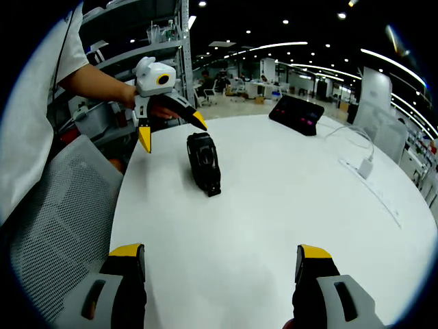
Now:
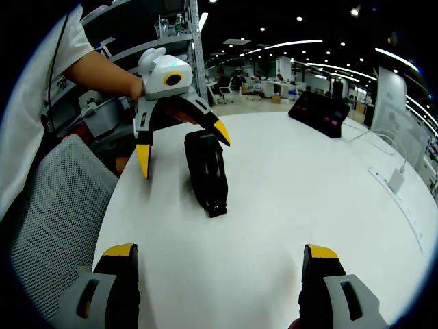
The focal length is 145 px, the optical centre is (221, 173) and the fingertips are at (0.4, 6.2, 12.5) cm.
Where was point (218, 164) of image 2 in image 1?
[214, 157]
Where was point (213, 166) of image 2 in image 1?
[210, 158]
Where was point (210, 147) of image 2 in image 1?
[207, 144]
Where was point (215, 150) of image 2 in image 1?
[211, 147]
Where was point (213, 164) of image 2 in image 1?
[210, 157]
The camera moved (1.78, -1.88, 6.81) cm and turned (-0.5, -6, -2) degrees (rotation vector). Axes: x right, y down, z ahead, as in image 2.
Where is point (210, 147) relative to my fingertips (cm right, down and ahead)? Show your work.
In image 1: (207, 144)
Lens distortion: small
Without the rotation = (207, 144) rotated by (0.5, 6, 2) degrees = (223, 143)
Parallax in x = 223 - 210 = 13 px
Pixels from centre = 223 - 221 = 2 px
Depth = (focal length * move right - pixels from centre * move ahead) / parallax = (145 * 1.78 - 2 * 6.81) / 13 = (258.1 - 13.62) / 13 = 244.48 / 13 = 18.8 cm
Right of the camera = (x - centre x) * depth / focal length = (210 - 221) * 18.8 / 145 = -1.4 cm
Down from the camera = (y - centre y) * depth / focal length = (147 - 173) * 18.8 / 145 = -3.4 cm
Offset = (right, down, depth) - fingertips = (-1.4, -3.4, 18.8) - (0.4, 6.2, 12.5) = (-1.8, -9.6, 6.3) cm
Between the fingers? no
